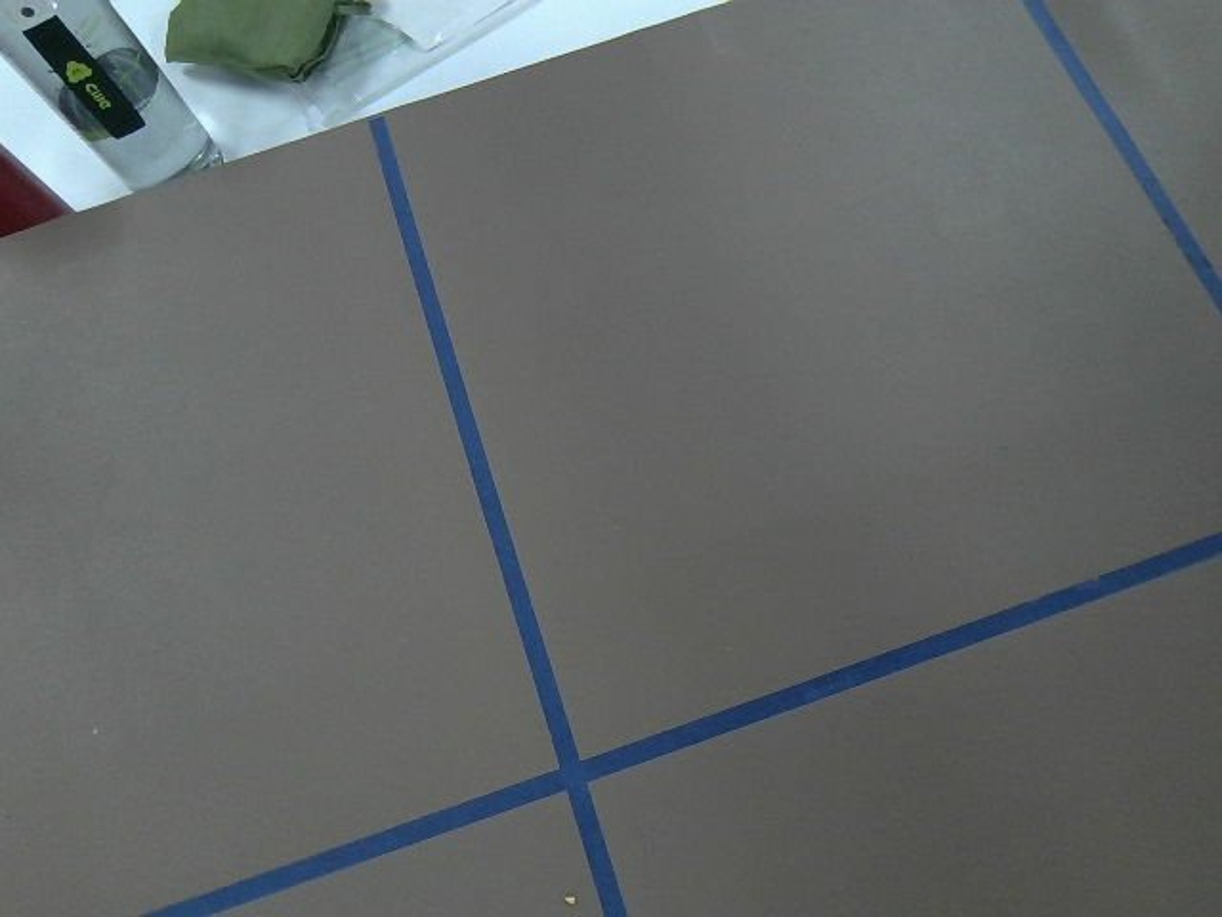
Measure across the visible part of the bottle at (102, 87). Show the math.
Actual size: about 6.3 cm
Edges: (67, 121), (144, 49)
Size in the image = sqrt((144 - 67)^2 + (121 - 49)^2) = 105 px
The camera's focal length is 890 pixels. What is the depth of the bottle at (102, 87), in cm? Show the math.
Distance from the camera = focal length * actual size / size in the image = 890 * 6.3 / 105 = 53.4 cm
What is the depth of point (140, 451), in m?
0.477
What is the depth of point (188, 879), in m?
0.409
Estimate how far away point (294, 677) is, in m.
0.435
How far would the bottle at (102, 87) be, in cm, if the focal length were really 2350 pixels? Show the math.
Distance from the camera = focal length * actual size / size in the image = 2350 * 6.3 / 105 = 141.0 cm
